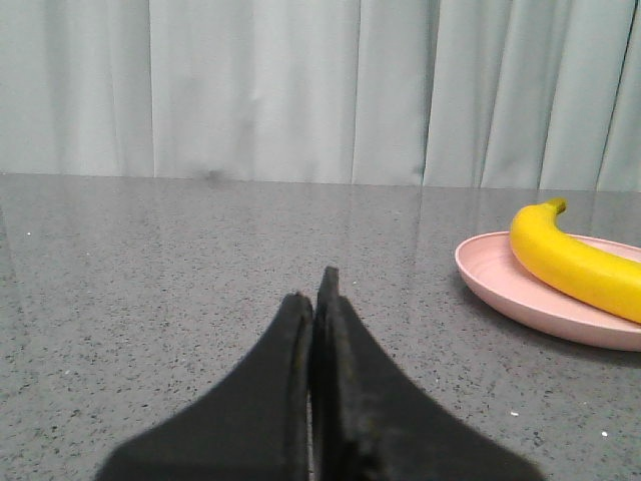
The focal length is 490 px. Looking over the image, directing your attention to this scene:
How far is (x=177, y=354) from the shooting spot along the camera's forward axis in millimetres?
311

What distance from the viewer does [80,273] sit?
433mm

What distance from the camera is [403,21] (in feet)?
2.387

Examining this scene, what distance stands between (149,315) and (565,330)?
0.939 ft

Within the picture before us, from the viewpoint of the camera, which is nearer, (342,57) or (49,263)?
(49,263)

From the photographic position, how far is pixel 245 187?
30.04 inches

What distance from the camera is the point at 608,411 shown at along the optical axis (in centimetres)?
27.1

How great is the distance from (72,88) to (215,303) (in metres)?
0.537

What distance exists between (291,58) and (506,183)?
40.1 cm

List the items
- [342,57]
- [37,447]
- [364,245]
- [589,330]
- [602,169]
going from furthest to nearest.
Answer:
[602,169] → [342,57] → [364,245] → [589,330] → [37,447]

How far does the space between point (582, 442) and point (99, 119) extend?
0.750 m

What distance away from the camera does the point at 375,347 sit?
0.311ft

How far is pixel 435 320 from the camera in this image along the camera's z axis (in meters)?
0.365

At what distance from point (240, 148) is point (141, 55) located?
197 mm

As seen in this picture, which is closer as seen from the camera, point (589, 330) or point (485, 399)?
point (485, 399)

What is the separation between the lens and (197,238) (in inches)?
20.73

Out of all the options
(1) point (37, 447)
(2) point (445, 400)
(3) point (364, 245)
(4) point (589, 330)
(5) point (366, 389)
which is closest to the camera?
(5) point (366, 389)

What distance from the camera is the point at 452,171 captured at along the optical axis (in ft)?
2.619

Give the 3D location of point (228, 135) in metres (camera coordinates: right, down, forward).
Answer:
(-0.147, -0.131, 0.783)

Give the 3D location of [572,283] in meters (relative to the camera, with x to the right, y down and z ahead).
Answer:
(0.195, 0.050, 0.384)

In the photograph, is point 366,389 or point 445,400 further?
point 445,400

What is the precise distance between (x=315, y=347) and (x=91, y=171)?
781mm

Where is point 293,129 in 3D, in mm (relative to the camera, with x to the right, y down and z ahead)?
(-44, -140, 780)
